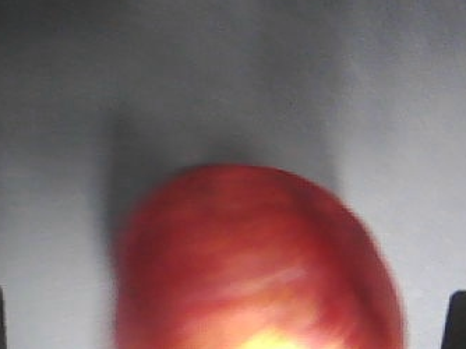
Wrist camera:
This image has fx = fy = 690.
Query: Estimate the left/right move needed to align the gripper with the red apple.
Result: right by 6 mm
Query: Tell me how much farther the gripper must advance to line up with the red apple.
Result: approximately 14 mm
